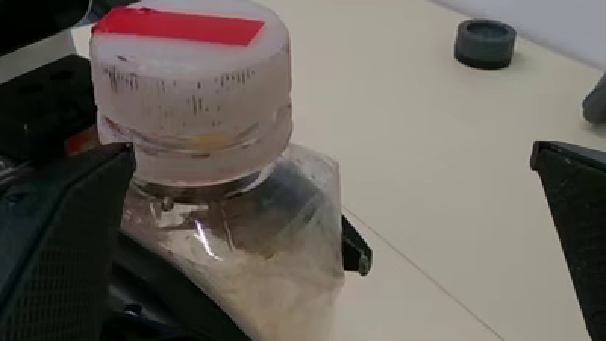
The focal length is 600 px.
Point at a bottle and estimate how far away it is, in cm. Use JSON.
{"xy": [232, 202], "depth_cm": 11.8}
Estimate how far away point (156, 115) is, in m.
0.107
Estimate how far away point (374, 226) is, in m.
0.427
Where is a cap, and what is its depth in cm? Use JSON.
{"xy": [193, 70], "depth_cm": 10.4}
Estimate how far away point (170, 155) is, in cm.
11.1
